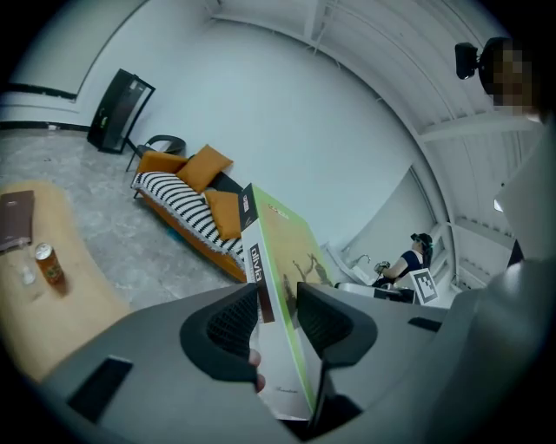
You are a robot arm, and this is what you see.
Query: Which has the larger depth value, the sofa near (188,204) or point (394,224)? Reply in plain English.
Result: Point (394,224) is more distant.
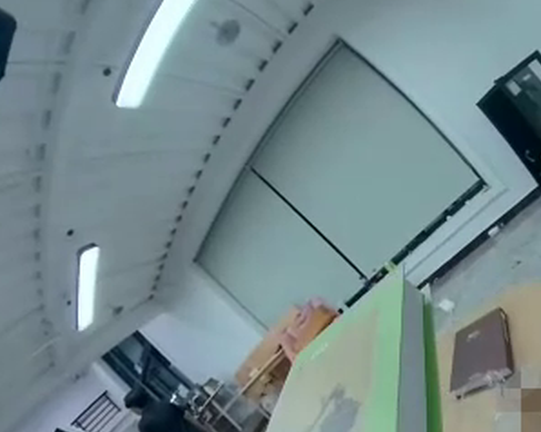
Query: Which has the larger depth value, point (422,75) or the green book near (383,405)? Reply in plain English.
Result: Point (422,75) is more distant.
